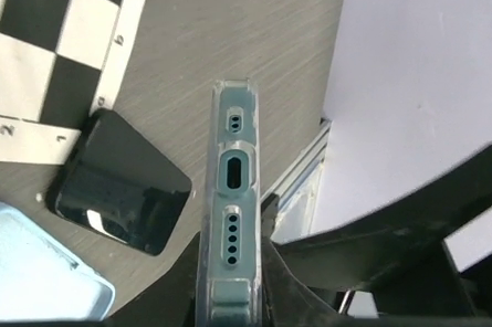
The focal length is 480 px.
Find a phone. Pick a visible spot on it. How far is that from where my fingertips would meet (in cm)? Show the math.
Where the fingertips would meet: pixel (228, 240), depth ≈ 14.9 cm
Phone: pixel (230, 232), depth ≈ 9.4 cm
Forward = object depth − fingertip depth = 9.4 − 14.9 = -5.5 cm
Right of the fingertips ≈ 0.2 cm
Down from the fingertips ≈ -0.8 cm
Total distance = √(forward² + right² + down²) = √((-5.5)² + 0.2² + (-0.8)²) = 5.6 cm
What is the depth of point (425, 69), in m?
0.674
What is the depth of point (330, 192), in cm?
86.6
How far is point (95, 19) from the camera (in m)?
0.257
